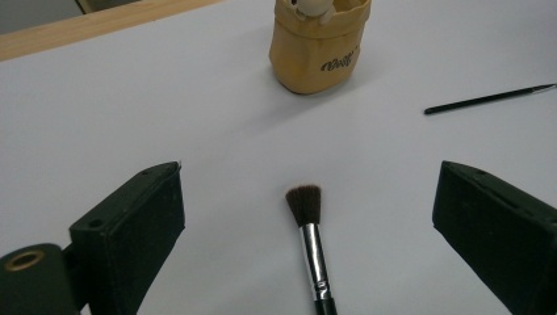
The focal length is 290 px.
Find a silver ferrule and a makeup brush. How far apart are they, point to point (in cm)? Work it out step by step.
Silver ferrule: pixel (310, 229), depth ~ 19.1 cm
Makeup brush: pixel (302, 196), depth ~ 20.1 cm
Offset in the image plane ~ 2.1 cm
Depth offset = 20.1 - 19.1 = 1.0 cm
Total distance = sqrt(offset in the image plane**2 + depth offset**2) = sqrt(2.1**2 + 1.0**2) = 2.3 cm
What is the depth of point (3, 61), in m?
0.325
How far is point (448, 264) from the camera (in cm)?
18.4
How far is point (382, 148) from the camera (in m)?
0.236
